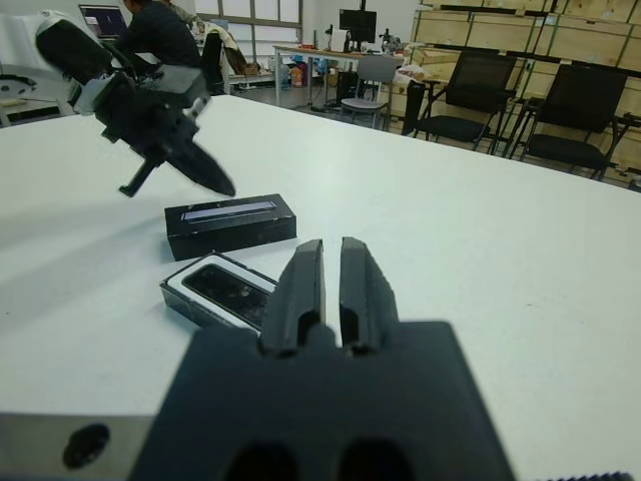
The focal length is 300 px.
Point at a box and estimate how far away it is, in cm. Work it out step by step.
Location: (234, 224)
Edge pixels: (168, 235), (295, 218)
Apparent span = √((295 − 168)² + (235 − 218)²) = 128 px
Actual span ≈ 11.1 cm
Distance from the camera = focal length × actual span / apparent span = 300 × 11.1 / 128 = 26.0 cm
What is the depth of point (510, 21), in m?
2.32
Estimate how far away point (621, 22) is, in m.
1.78
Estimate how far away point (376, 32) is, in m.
3.70
